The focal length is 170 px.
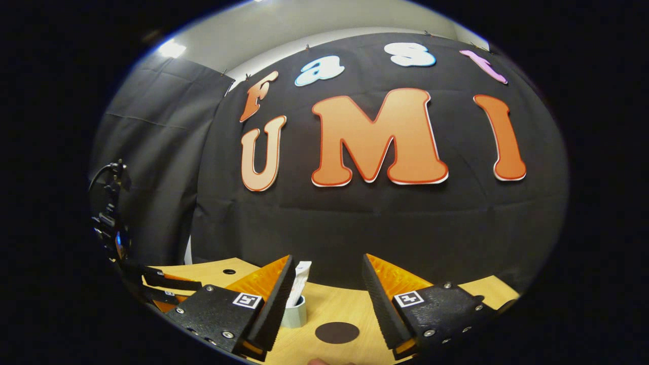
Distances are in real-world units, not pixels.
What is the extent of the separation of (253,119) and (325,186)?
50.9cm

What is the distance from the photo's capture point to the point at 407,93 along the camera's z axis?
0.328m

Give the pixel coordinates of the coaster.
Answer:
(336, 332)

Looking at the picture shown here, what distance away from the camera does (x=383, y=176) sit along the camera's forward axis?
366 mm

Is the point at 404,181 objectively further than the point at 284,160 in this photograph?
No

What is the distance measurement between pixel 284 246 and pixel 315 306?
25.6 centimetres

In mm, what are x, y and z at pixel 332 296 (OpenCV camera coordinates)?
(19, 383, 392)

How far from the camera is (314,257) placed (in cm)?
45.9

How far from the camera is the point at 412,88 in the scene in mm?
320

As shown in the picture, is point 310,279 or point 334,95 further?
point 310,279

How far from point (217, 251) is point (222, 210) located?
0.882ft

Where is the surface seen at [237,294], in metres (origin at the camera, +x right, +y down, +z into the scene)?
(-0.052, 0.071, 0.062)

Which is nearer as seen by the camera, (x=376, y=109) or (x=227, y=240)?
(x=376, y=109)

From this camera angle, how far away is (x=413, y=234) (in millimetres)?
335

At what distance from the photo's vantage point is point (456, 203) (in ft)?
0.932

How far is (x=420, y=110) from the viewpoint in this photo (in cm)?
31.5

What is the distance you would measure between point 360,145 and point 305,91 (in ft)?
1.089

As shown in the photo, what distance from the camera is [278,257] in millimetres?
519
